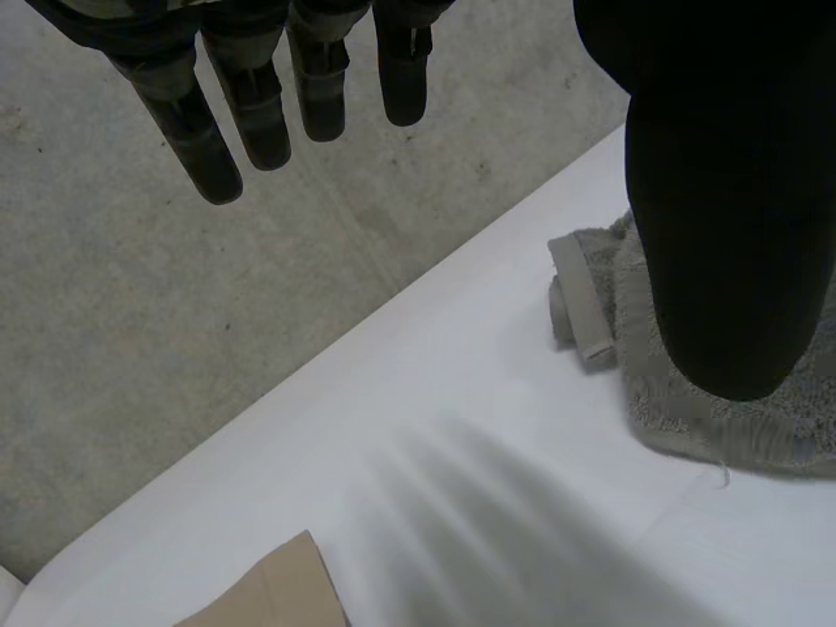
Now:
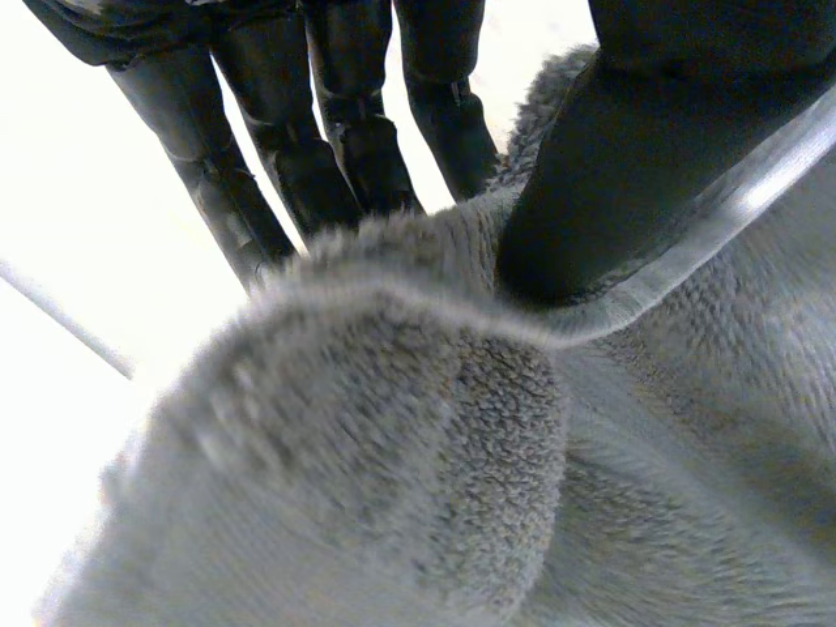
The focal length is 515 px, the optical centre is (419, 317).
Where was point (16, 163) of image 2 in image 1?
out of view
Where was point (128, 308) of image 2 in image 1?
out of view
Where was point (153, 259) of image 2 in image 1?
out of view
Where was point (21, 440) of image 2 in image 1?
out of view
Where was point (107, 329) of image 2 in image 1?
out of view
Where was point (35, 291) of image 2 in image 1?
out of view
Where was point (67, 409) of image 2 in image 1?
out of view
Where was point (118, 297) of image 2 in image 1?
out of view
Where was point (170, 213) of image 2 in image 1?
out of view
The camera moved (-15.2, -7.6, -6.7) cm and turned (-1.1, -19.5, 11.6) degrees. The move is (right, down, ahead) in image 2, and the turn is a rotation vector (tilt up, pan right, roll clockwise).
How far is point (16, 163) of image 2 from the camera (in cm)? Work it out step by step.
In image 1: out of view, so can't triangulate
Depth ≈ 68.9 cm
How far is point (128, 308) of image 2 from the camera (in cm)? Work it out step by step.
In image 1: out of view, so can't triangulate
Depth ≈ 71.6 cm
